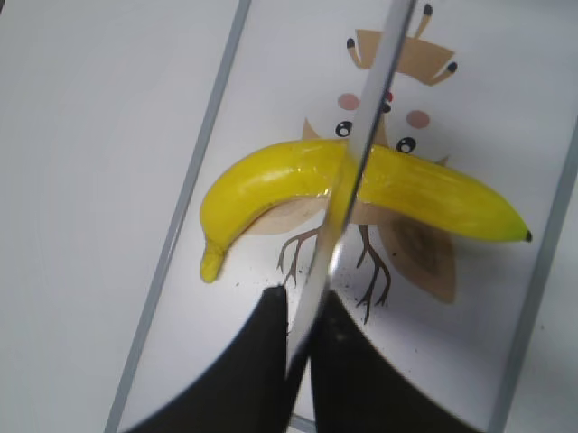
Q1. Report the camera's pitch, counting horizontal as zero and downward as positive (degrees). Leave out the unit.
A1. 80

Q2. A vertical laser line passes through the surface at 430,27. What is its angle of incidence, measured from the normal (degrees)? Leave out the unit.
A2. 1

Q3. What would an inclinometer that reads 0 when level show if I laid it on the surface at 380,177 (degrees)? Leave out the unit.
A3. 10

